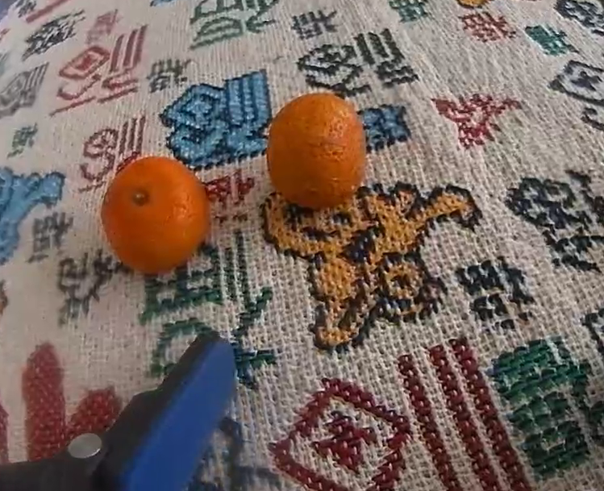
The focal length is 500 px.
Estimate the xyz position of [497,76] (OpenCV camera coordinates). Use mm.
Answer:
(70, -62, 165)

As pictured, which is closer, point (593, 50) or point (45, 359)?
point (45, 359)

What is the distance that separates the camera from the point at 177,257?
0.137 metres

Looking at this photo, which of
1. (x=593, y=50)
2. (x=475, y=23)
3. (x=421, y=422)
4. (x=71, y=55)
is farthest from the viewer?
(x=71, y=55)

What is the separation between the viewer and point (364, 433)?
109 millimetres

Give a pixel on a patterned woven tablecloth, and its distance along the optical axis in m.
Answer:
(427, 122), 0.157 m

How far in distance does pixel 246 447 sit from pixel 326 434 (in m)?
0.020

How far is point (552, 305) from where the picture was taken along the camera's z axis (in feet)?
0.372

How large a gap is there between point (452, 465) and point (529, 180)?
0.287 ft

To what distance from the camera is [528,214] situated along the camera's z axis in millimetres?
131

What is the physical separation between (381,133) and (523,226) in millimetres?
57

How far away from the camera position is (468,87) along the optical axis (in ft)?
0.540

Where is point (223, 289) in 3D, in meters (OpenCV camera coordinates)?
(-0.022, 0.012, 0.139)

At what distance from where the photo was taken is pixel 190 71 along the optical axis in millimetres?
205

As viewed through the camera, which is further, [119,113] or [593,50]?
[119,113]

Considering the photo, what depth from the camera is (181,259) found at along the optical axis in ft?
0.454

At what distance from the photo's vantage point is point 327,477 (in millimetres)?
105
